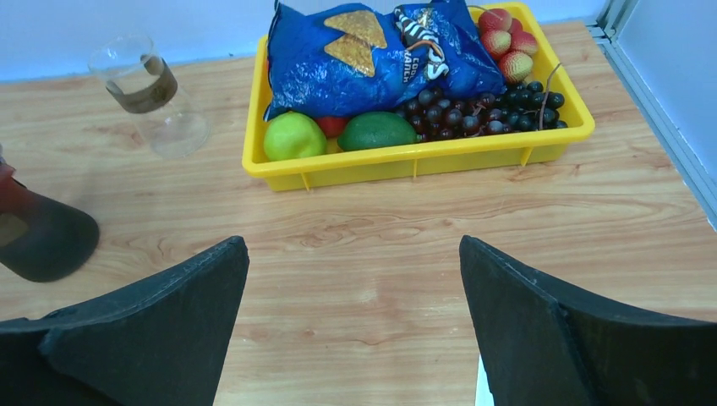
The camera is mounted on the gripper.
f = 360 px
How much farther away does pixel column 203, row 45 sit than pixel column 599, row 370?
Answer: Around 54.0 cm, I think.
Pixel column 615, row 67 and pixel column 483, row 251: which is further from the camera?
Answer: The more distant is pixel column 615, row 67.
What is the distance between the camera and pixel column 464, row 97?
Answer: That's 42.7 cm.
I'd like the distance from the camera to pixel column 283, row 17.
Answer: 43.1 cm from the camera.
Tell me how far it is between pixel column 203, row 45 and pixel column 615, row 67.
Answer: Best guess: 64.3 cm.
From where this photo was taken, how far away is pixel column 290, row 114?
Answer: That's 40.1 cm.
